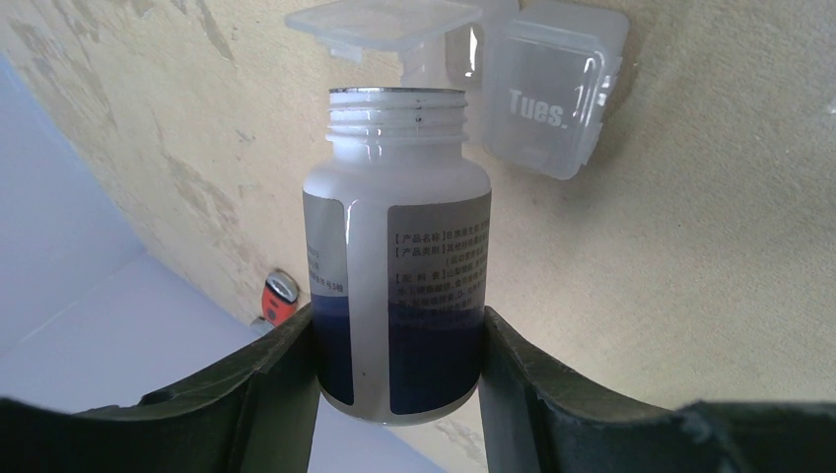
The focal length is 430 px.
Question: Confirm or deny: the white bottle is wider than 11 cm. (Y/N)
Answer: N.

Question: longest dimension the white bottle
Answer: The maximum extent of the white bottle is roughly 8.4 cm.

